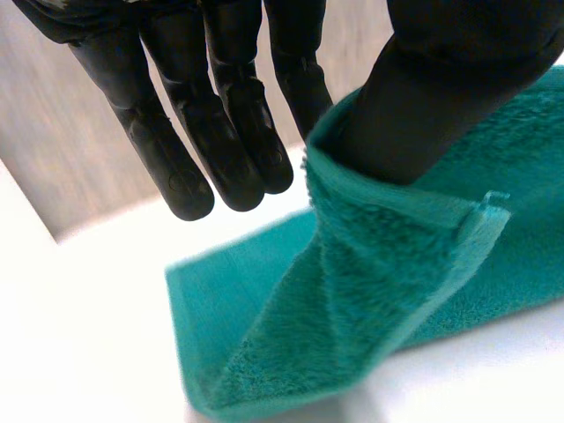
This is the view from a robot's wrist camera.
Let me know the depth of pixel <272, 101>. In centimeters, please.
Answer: Around 70.1 centimetres.
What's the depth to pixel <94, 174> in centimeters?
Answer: Somewhere near 66.1 centimetres.
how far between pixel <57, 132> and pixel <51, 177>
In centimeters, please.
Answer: approx 8.6 centimetres
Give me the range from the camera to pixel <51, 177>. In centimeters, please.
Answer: 64.3 centimetres from the camera.
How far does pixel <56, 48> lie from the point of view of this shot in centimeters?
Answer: Its depth is about 57.6 centimetres.
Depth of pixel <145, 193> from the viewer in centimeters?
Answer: I'd estimate 69.7 centimetres.
